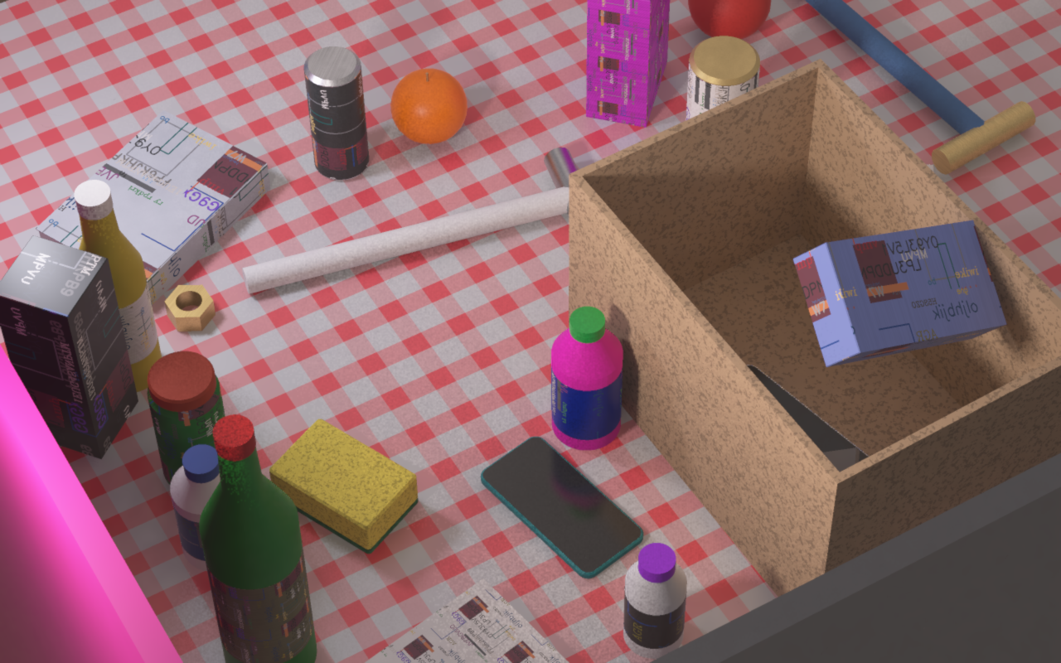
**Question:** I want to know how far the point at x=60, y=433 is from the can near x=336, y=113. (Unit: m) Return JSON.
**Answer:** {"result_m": 0.40}

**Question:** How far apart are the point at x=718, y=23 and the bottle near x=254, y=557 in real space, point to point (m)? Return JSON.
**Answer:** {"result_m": 0.85}

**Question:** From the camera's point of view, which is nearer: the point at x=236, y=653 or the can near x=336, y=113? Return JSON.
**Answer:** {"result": "point at x=236, y=653"}

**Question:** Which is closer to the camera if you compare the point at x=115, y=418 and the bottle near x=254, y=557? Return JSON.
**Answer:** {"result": "bottle near x=254, y=557"}

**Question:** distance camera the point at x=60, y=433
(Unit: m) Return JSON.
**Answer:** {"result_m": 2.16}

